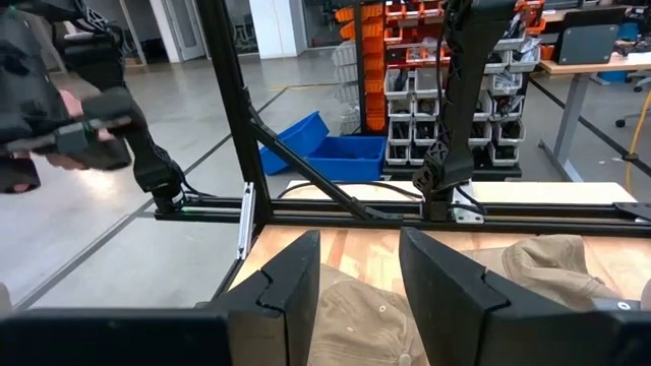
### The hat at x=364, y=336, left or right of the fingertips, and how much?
34 mm right

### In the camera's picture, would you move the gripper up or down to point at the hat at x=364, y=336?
down

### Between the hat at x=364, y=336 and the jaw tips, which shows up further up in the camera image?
the jaw tips

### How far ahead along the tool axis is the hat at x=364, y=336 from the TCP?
around 215 mm

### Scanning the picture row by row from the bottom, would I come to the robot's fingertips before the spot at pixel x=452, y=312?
no

